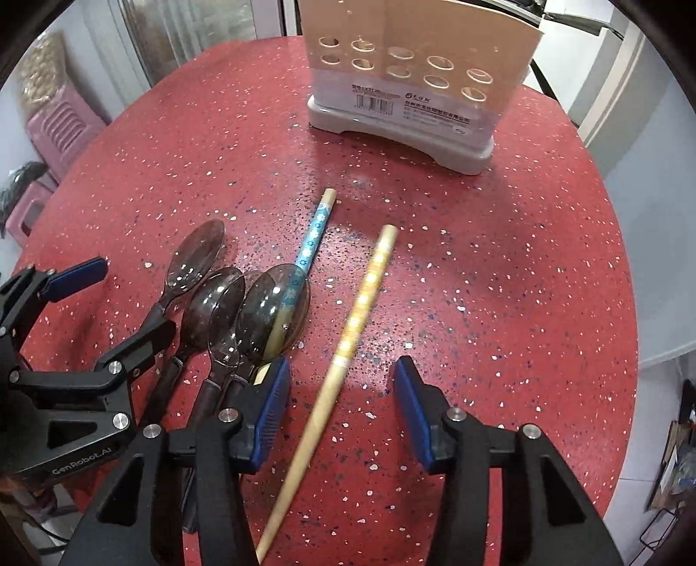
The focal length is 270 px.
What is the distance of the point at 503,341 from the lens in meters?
0.129

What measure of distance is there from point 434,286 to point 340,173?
99mm

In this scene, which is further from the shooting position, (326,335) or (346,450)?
(326,335)

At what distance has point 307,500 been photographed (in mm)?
102

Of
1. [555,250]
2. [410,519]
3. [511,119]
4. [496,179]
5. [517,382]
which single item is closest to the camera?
[410,519]

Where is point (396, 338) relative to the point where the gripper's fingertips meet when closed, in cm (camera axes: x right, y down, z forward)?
(2.7, -1.6, 0.2)

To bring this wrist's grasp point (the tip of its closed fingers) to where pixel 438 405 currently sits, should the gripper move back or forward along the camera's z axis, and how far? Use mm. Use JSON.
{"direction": "back", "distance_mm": 47}

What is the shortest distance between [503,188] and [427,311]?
12.9 centimetres

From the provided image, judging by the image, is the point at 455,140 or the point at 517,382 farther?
the point at 455,140

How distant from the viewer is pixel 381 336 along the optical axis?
0.132 metres

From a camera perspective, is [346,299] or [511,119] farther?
[511,119]

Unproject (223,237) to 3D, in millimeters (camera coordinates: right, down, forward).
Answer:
(-72, -37, 150)

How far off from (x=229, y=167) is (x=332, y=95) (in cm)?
9.6

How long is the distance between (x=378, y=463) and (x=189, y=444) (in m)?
0.086

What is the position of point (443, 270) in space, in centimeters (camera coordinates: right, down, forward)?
(5.8, -1.6, 14.5)

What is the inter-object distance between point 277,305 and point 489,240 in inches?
5.34

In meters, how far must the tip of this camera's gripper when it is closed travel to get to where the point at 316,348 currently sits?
0.018

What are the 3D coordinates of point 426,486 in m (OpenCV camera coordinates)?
(0.042, 0.094, 0.104)

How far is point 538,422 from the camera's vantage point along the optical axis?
0.364 ft

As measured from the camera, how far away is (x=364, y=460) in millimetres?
110

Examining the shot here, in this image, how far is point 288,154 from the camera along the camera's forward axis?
18.0 centimetres

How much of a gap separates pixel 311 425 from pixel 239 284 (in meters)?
0.083

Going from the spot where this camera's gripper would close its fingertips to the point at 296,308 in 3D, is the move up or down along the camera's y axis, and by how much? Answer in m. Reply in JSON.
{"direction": "up", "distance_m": 0.031}

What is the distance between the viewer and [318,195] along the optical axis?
16.4cm

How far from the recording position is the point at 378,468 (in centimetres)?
10.9

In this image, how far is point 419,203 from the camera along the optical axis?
16.2 cm

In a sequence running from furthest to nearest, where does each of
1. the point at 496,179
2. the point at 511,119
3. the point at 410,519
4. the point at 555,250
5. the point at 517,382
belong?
the point at 511,119 > the point at 496,179 > the point at 555,250 > the point at 517,382 > the point at 410,519
